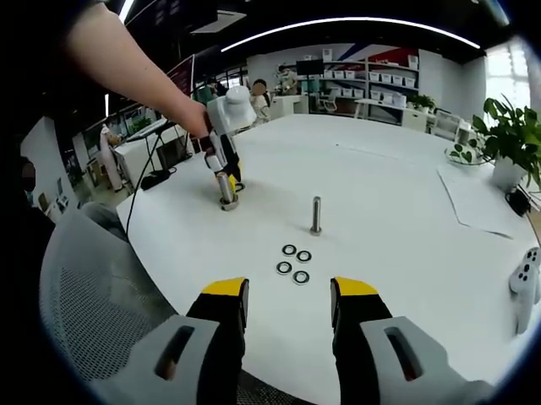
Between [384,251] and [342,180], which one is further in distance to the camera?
[342,180]

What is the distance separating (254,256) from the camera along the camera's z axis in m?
0.229

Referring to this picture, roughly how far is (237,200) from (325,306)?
235 mm

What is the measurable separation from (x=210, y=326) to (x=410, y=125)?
2963 millimetres

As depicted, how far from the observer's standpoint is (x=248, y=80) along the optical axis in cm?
504.5

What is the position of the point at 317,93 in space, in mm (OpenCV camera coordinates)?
(844, -2677, 3765)

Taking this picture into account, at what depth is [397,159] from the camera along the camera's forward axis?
1.440 ft

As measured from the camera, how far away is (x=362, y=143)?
55.7 cm

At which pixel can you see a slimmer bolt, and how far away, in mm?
(317,214), 230 mm

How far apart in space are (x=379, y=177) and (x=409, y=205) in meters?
0.109

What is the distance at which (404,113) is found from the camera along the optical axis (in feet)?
6.429

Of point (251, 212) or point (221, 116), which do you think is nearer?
point (221, 116)

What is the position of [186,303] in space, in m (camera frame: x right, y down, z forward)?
(-0.119, 0.125, 0.170)

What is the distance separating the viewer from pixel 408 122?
1.978 metres

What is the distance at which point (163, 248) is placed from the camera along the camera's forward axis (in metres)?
0.249

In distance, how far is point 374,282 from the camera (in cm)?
17.5

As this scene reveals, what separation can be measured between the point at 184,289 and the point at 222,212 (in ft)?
0.533

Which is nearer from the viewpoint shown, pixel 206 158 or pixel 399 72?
pixel 206 158
